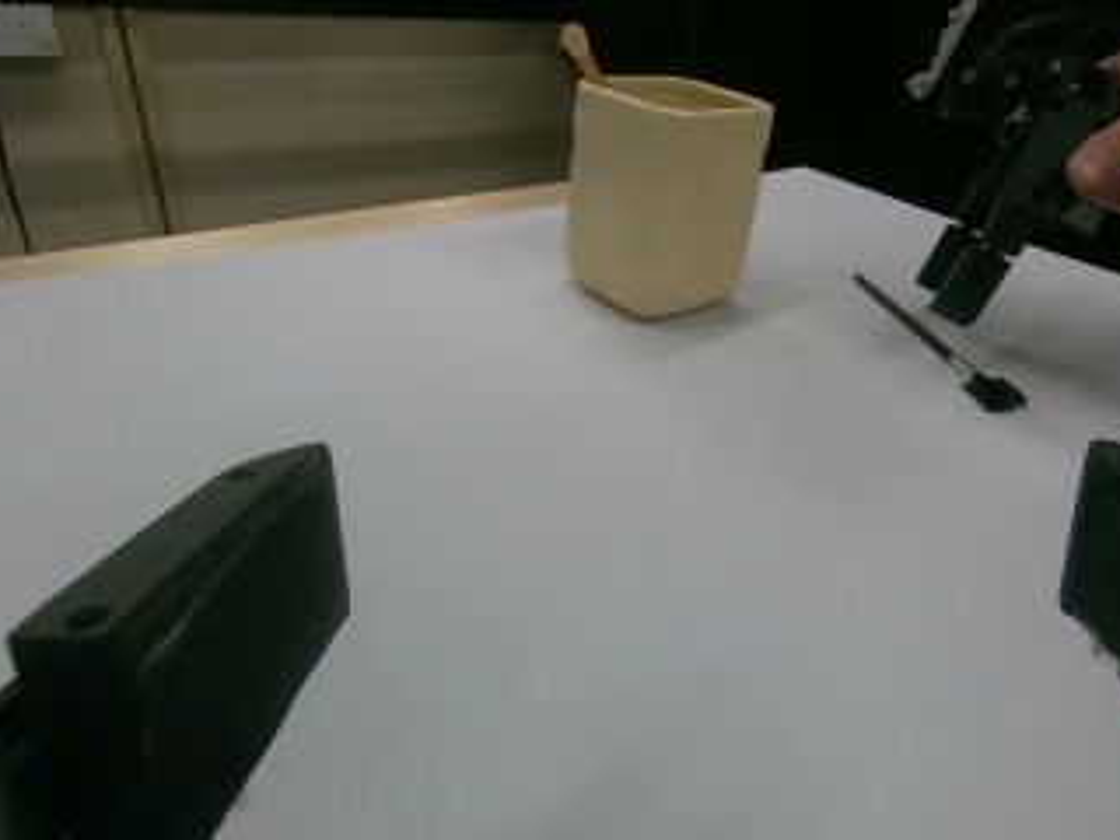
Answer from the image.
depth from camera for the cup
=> From the lens, the cup is about 0.352 metres away.
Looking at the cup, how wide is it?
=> The cup has a width of 0.098 metres.
